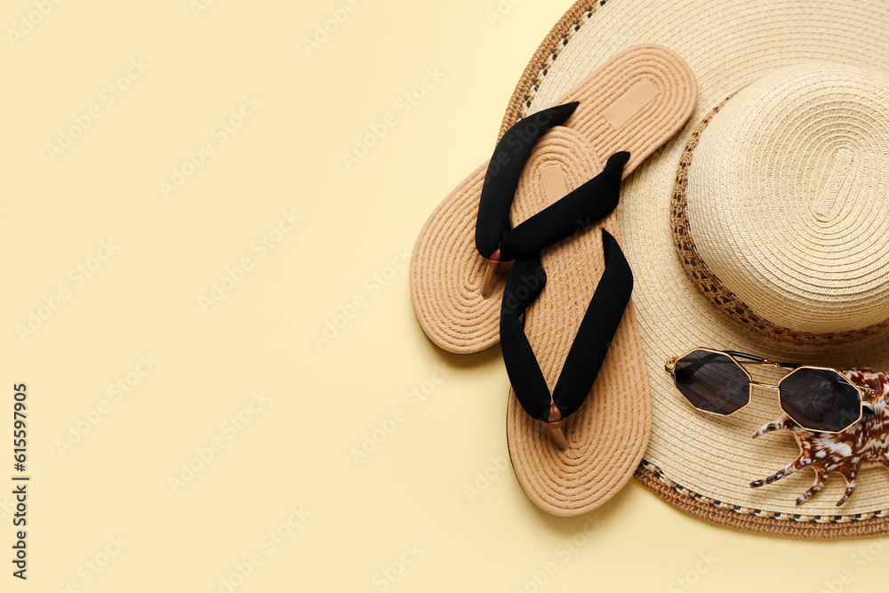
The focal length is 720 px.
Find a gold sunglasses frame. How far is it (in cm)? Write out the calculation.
Pixel: (863, 393)
Opposite edges: (664, 366), (874, 402)
Size in pixels = sqrt((874 - 664)^2 + (402 - 366)^2) = 213 px
Actual size ≈ 13.8 cm
Depth = focal length * actual size / size in pixels = 720 * 13.8 / 213 = 46.6 cm
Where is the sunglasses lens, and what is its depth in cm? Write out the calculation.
Pixel: (820, 400)
Opposite edges: (779, 386), (860, 413)
Size in pixels = sqrt((860 - 779)^2 + (413 - 386)^2) = 85 px
Actual size ≈ 5.6 cm
Depth = focal length * actual size / size in pixels = 720 * 5.6 / 85 = 47.4 cm
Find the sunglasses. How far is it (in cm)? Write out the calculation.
Pixel: (794, 388)
Opposite edges: (664, 367), (872, 404)
Size in pixels = sqrt((872 - 664)^2 + (404 - 367)^2) = 211 px
Actual size ≈ 14.0 cm
Depth = focal length * actual size / size in pixels = 720 * 14.0 / 211 = 47.8 cm
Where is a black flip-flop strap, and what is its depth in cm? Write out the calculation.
Pixel: (582, 342)
Opposite edges: (525, 410), (611, 236)
Size in pixels = sqrt((611 - 525)^2 + (410 - 236)^2) = 194 px
Actual size ≈ 12.7 cm
Depth = focal length * actual size / size in pixels = 720 * 12.7 / 194 = 47.1 cm
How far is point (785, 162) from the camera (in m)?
0.442
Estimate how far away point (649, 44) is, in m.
0.500
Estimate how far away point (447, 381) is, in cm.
52.2
